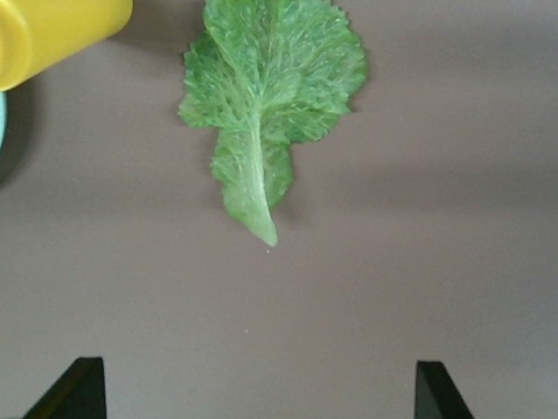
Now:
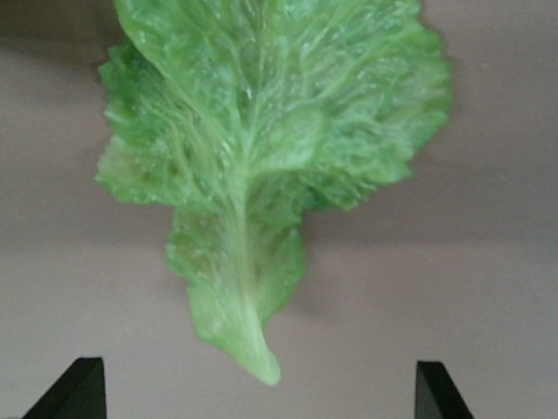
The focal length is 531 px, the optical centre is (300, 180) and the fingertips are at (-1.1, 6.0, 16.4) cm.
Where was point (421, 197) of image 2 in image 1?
[357, 132]
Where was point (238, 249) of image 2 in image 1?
[256, 151]
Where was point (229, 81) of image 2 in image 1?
[254, 56]
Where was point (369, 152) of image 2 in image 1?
[325, 95]
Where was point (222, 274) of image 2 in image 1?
[245, 171]
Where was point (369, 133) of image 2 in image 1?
[325, 85]
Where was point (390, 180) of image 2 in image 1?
[337, 112]
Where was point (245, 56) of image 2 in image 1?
[261, 46]
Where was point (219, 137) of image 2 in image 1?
[247, 87]
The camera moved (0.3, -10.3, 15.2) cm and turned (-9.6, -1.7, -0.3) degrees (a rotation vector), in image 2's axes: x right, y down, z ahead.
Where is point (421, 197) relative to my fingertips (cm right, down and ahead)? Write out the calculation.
In image 1: (357, 132)
Lens distortion: small
Corrected for the turn = (357, 132) rotated by (9.6, 1.7, 0.3) degrees = (375, 40)
Parallax in y = 40 - 197 = -157 px
Pixels from centre = 40 - 180 = -140 px
Depth = (focal length * move down - pixels from centre * move ahead) / parallax = (531 * (-10.3) - (-140) * 15.2) / (-157) = (-5469.3 - (-2128)) / (-157) = -3341.3 / (-157) = 21.3 cm
Right of the camera = (x - centre x) * depth / focal length = (421 - 300) * 21.3 / 531 = 4.9 cm
Down from the camera = (y - centre y) * depth / focal length = (197 - 180) * 21.3 / 531 = 0.7 cm
Offset = (right, down, depth) - fingertips = (4.9, 0.7, 21.3) - (-1.1, 6.0, 16.4) = (6.0, -5.3, 4.9) cm
Would closing now pinch that exact spot? no
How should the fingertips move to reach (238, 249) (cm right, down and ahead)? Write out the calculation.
In image 1: (256, 151)
Lens distortion: small
Corrected for the turn = (256, 151) rotated by (9.6, 1.7, 0.3) degrees = (271, 60)
Parallax in y = 60 - 249 = -189 px
Pixels from centre = 60 - 180 = -120 px
Depth = (focal length * move down - pixels from centre * move ahead) / parallax = (531 * (-10.3) - (-120) * 15.2) / (-189) = (-5469.3 - (-1824)) / (-189) = -3645.3 / (-189) = 19.3 cm
Right of the camera = (x - centre x) * depth / focal length = (238 - 300) * 19.3 / 531 = -2.3 cm
Down from the camera = (y - centre y) * depth / focal length = (249 - 180) * 19.3 / 531 = 2.5 cm
Offset = (right, down, depth) - fingertips = (-2.3, 2.5, 19.3) - (-1.1, 6.0, 16.4) = (-1.2, -3.5, 2.9) cm
Would closing now pinch that exact spot? no
